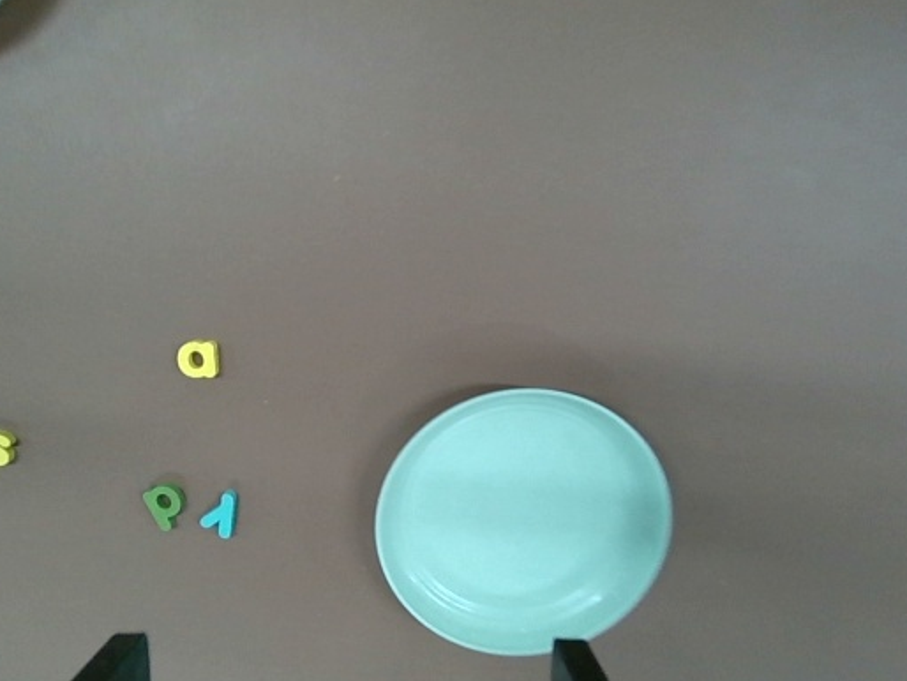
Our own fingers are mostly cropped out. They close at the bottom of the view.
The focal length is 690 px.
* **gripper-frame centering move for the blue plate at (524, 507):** right by 10.0 cm, then down by 4.8 cm
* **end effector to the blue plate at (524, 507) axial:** 31.0 cm
